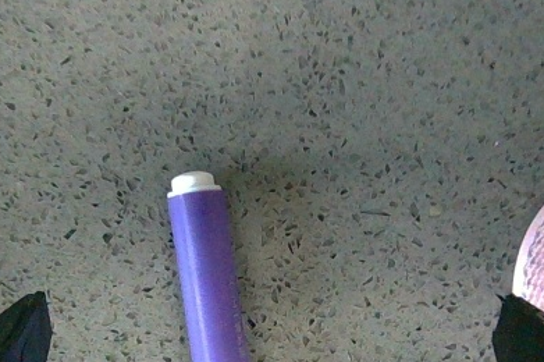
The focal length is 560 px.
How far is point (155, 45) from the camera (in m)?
0.169
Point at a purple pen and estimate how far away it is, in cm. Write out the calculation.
Location: (198, 206)
Edge pixels: (191, 354), (246, 346)
Apparent size = √((246 - 191)² + (354 - 346)²) = 56 px
True size ≈ 1.5 cm
Distance from the camera = focal length × true size / apparent size = 560 × 1.5 / 56 = 15.0 cm
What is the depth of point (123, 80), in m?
0.168
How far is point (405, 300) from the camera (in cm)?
16.2
